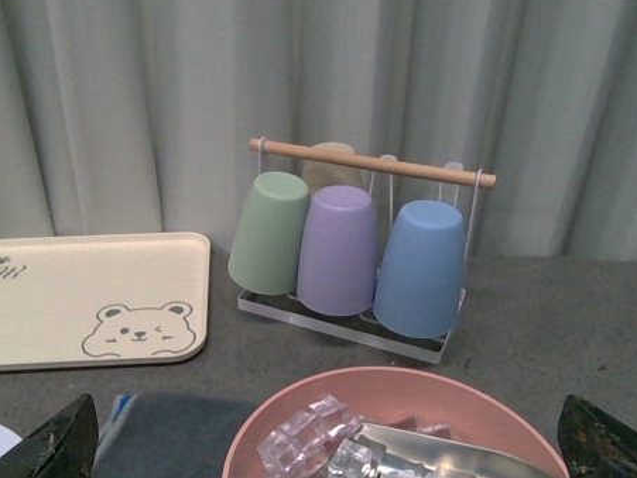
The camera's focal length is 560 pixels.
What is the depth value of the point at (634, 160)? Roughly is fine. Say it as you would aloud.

Seventy-four centimetres

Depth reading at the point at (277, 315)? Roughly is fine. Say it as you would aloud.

Sixty-one centimetres

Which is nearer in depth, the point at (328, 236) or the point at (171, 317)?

The point at (328, 236)

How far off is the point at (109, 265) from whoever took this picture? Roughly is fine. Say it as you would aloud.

Seventy centimetres

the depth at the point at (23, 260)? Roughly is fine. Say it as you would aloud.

Seventy centimetres

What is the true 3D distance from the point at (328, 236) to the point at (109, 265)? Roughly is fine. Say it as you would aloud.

Thirty-four centimetres

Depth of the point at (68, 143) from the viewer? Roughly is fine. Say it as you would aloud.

Sixty-nine centimetres

